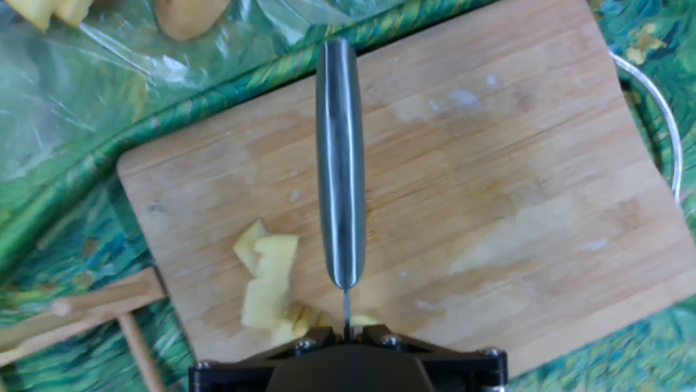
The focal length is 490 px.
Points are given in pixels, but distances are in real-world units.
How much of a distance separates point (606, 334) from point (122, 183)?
327mm

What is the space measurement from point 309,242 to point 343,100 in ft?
0.554

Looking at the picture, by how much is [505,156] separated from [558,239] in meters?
0.064

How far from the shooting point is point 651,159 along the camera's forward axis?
1.071ft

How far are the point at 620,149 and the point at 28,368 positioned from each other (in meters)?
0.414

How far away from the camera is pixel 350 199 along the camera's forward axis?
16.2cm

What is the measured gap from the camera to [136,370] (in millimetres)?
321

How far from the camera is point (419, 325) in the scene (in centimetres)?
31.6

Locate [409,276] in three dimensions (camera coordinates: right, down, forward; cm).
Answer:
(3.7, 4.7, 31.7)

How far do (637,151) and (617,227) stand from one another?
5.2 cm

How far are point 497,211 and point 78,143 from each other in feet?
0.918

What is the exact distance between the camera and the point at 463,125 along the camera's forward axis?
1.062 ft

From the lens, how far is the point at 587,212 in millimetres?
323

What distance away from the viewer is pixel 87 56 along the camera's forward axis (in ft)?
1.075

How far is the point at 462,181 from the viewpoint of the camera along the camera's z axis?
0.322 meters

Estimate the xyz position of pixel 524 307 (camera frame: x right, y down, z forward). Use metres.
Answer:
(0.112, 0.068, 0.318)

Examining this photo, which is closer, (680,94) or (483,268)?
(483,268)

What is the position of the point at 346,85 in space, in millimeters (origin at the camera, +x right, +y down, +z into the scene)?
(-2, -38, 160)

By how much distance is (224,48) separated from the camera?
33.3 cm
